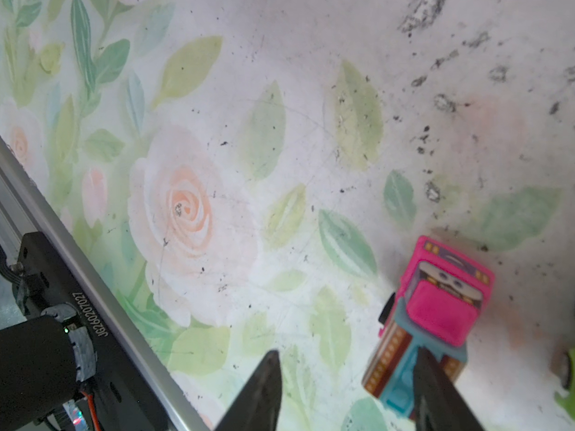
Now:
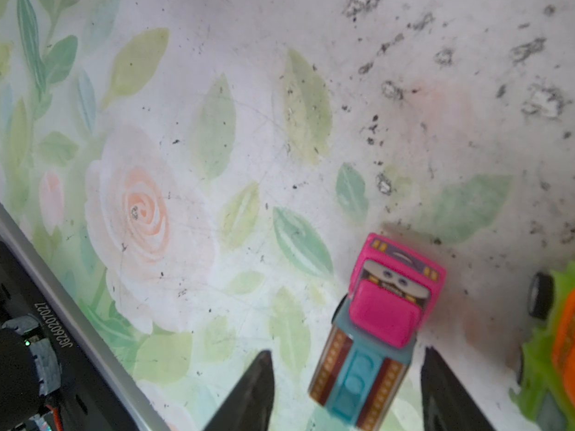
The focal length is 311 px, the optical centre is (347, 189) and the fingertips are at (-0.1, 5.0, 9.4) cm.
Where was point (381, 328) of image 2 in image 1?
[439, 326]
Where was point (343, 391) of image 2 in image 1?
[399, 385]
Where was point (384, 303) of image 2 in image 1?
[442, 303]
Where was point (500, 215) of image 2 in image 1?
[549, 225]
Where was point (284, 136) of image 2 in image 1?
[333, 143]
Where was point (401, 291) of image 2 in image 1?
[458, 293]
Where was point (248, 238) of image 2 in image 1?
[293, 238]
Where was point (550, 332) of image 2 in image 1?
out of view
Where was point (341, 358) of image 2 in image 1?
[399, 353]
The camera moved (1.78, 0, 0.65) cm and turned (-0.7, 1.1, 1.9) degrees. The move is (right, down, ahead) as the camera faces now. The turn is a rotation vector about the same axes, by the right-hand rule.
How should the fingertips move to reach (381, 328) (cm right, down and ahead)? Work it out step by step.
Same point in image 1: (439, 326)
Lens distortion: small
Without the rotation = (439, 326) rotated by (0.7, -1.1, -1.9) degrees = (436, 318)
Shift in x = 436 − 381 = 55 px
Pixels from centre = 436 − 347 = 89 px
Depth = (focal length × move right − pixels from centre × move ahead) / shift = (311 × 1.78 − 89 × 0.65) / 55 = (553.58 − 57.85) / 55 = 495.73 / 55 = 9.0 cm
Right of the camera ≈ 1.0 cm
Down from the camera ≈ 3.8 cm
Offset = (right, down, depth) − fingertips = (1.0, 3.8, 9.0) − (-0.1, 5.0, 9.4) = (1.1, -1.2, -0.4) cm
Would closing now pinch that exact spot? maybe
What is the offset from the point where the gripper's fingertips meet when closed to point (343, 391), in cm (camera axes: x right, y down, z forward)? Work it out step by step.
Same point in image 1: (399, 385)
Lens distortion: small
Without the rotation = (399, 385) rotated by (0.7, -1.1, -1.9) degrees = (399, 377)
Shift in x = 399 − 343 = 56 px
Pixels from centre = 399 − 347 = 52 px
Depth = (focal length × move right − pixels from centre × move ahead) / shift = (311 × 1.78 − 52 × 0.65) / 56 = (553.58 − 33.8) / 56 = 519.78 / 56 = 9.3 cm
Right of the camera ≈ -0.1 cm
Down from the camera ≈ 5.6 cm
Offset = (right, down, depth) − fingertips = (-0.1, 5.6, 9.3) − (-0.1, 5.0, 9.4) = (0.0, 0.6, -0.1) cm
Would closing now pinch that exact spot? yes
